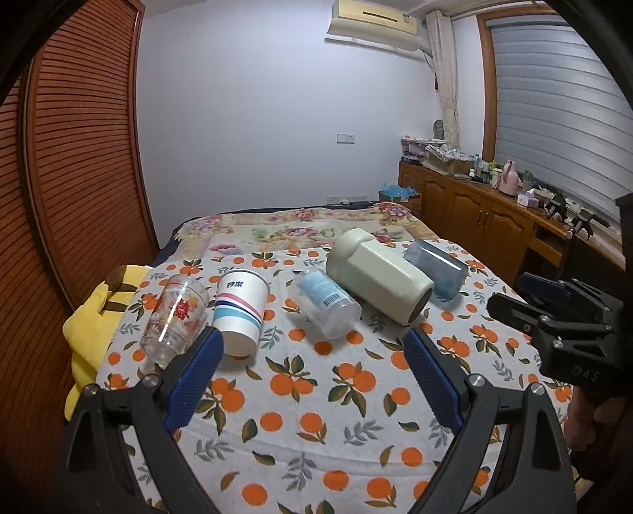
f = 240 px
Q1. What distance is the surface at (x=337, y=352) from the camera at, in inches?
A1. I'd say 10.4 inches.

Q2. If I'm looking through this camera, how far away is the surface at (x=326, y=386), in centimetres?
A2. 22.6 centimetres.

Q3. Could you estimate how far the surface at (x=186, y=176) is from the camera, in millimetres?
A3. It's 1869 millimetres away.

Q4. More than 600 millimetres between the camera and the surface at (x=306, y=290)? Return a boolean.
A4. False

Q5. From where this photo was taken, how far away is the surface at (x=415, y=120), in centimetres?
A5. I'd estimate 201.5 centimetres.

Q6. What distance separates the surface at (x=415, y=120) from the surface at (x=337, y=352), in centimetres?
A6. They're about 254.7 centimetres apart.

